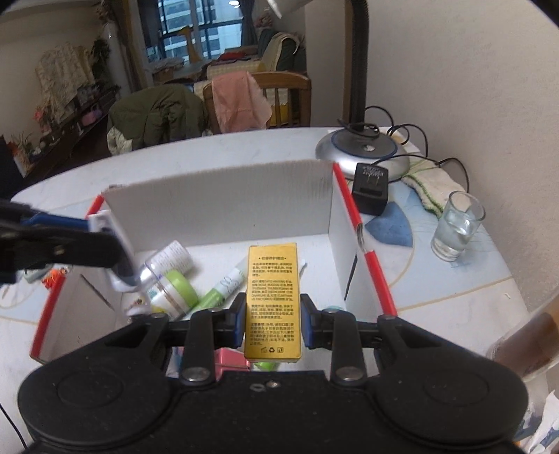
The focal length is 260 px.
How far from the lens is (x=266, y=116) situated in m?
1.06

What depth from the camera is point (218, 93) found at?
3.143ft

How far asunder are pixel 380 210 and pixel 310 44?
185.2cm

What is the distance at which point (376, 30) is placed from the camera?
0.61 m

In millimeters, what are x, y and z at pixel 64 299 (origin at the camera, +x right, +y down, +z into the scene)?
(-202, 59, 185)

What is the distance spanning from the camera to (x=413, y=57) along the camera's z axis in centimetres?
48.6

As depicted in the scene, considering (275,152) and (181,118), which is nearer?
(275,152)

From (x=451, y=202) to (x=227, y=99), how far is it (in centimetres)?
99.2

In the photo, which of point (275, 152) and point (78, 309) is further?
point (275, 152)

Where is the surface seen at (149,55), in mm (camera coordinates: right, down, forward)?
(-2348, -3444, 3580)

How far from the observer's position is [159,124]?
1144 mm

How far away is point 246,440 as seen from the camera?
0.04 m

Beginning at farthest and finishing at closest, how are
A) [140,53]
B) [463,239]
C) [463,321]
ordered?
[140,53]
[463,239]
[463,321]

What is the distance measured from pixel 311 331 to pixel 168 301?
0.19 m

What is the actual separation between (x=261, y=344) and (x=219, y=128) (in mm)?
1134

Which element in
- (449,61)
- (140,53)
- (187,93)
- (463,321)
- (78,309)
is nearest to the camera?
(78,309)

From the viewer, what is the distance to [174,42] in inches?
137.93

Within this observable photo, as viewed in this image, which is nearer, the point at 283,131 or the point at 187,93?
the point at 283,131

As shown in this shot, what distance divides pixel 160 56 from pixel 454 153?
5.17 metres

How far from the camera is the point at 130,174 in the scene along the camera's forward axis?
0.51 m

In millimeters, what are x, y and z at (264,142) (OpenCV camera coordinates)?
(-21, -206, 533)

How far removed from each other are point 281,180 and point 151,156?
42.3cm

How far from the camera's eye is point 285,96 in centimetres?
166.5
